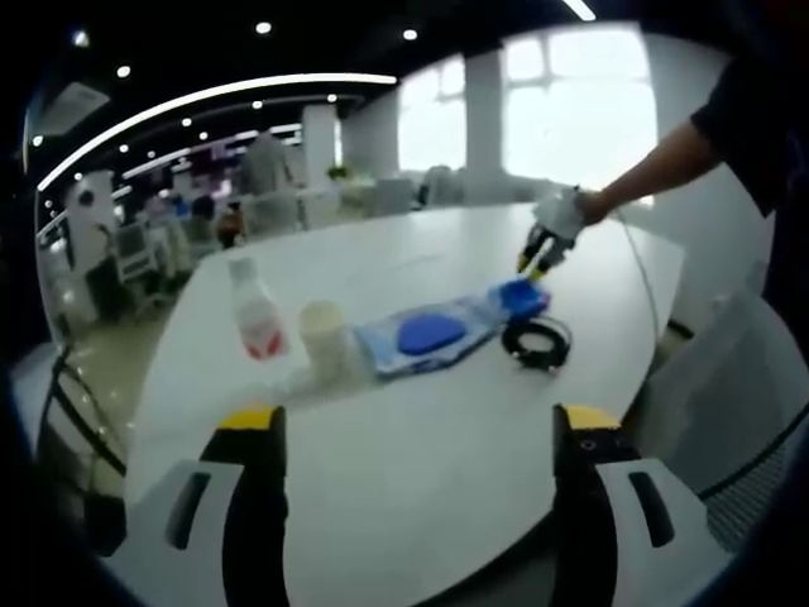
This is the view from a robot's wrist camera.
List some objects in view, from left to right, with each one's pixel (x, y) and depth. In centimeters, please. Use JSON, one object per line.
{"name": "white office chair", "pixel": [199, 233], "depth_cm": 175.1}
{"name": "clear plastic bottle", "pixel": [257, 316], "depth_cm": 24.7}
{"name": "white office chair", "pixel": [267, 214], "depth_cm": 223.3}
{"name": "white office chair", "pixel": [322, 210], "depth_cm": 299.7}
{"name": "beige paper cup", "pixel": [322, 325], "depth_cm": 29.6}
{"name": "white office chair", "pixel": [396, 196], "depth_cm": 164.3}
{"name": "blue plastic object", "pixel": [422, 334], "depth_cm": 39.3}
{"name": "blue white wipes package", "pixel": [429, 338], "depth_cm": 38.4}
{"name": "white office chair", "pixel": [440, 182], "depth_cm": 240.3}
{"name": "blue plastic object", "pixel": [521, 299], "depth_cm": 46.0}
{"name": "black cable coil", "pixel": [558, 333], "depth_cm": 38.9}

